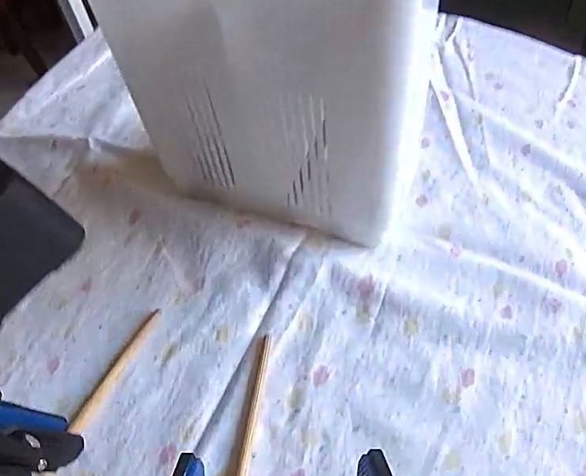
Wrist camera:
| 3D distance between point 158,99 and the white slotted plastic utensil caddy at 279,87 | 2.7in |
| point 318,236 range from camera | 10.3in |
| the white slotted plastic utensil caddy at 279,87 camera depth | 7.4in |
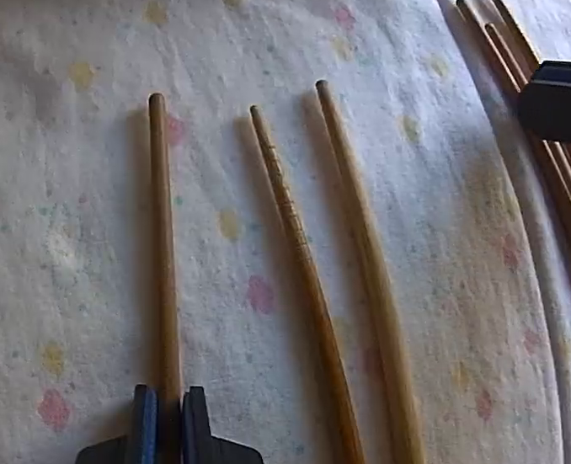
| 3D distance between point 379,340 and point 41,18 | 5.1in |
| point 142,111 range from camera | 5.2in |
| point 119,274 camera depth | 4.9in |
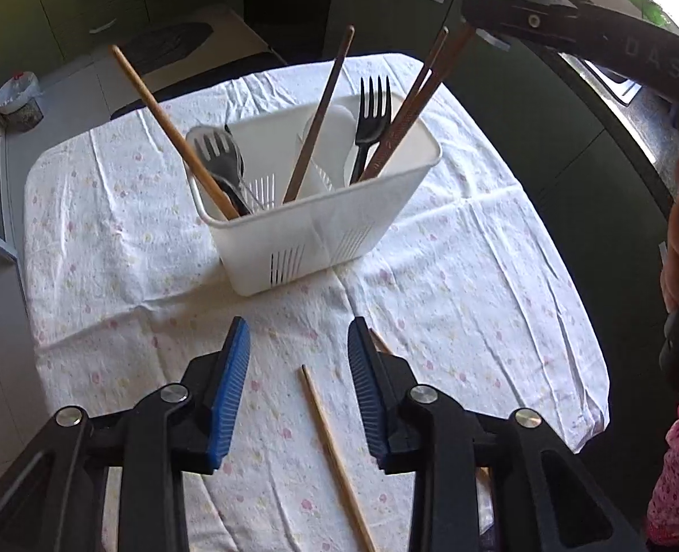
| 3D distance between point 22,158 and the tabletop chopstick at 338,464 | 65.1in |
| the white caddy at 328,233 range from camera | 9.0in |
| point 224,79 camera depth | 49.7in |
